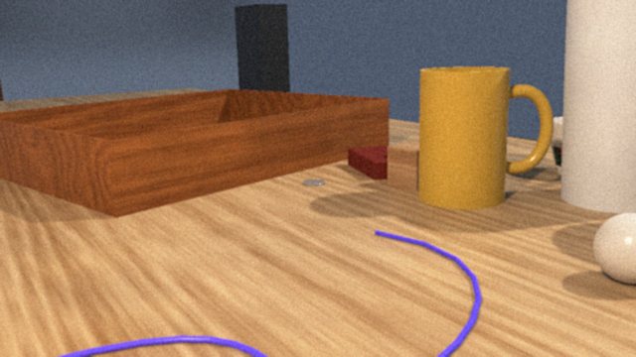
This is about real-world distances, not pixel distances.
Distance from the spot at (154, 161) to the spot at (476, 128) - 9.8 inches
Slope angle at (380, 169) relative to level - 90°
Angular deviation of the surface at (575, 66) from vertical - 2°
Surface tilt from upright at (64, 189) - 0°
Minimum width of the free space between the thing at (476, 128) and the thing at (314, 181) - 3.5 inches
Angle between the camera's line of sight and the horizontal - 13°
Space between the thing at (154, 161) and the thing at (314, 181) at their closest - 1.4 inches
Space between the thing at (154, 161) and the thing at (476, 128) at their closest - 5.6 inches
